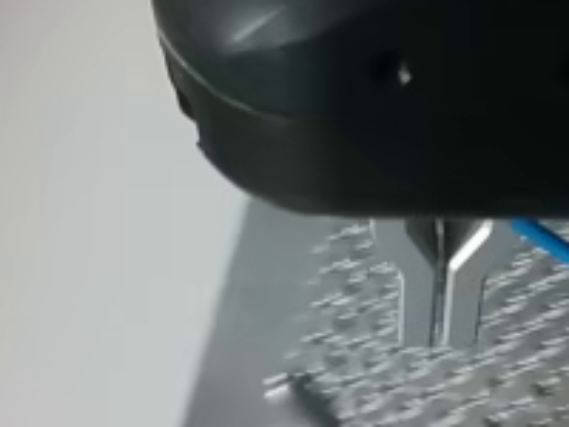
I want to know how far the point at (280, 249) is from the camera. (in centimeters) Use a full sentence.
The point at (280, 249) has a depth from the camera of 46.0 cm.
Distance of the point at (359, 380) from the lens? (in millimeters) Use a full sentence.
The point at (359, 380) is at a depth of 410 mm.
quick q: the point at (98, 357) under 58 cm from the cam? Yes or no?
yes
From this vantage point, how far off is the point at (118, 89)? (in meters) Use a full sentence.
The distance from the camera to the point at (118, 89) is 0.556 m.
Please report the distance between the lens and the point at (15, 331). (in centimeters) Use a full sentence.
The camera sees the point at (15, 331) at a depth of 48.6 cm.
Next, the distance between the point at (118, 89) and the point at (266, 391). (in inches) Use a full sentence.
Going straight from the point at (118, 89) to the point at (266, 391) covers 9.1 in.
